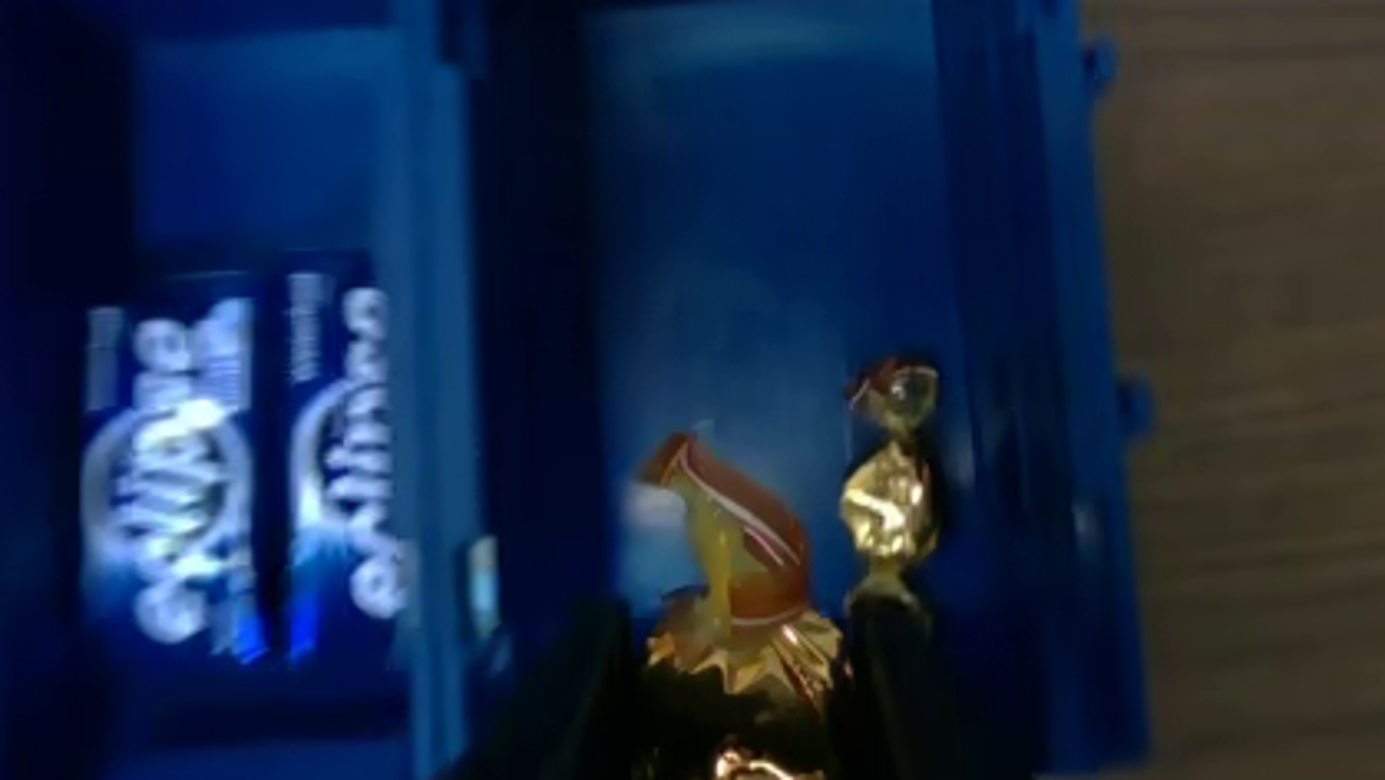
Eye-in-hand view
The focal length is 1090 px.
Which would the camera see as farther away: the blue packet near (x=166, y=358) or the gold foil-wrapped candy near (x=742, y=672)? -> the blue packet
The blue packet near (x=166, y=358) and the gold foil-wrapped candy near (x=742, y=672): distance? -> 6.8 in
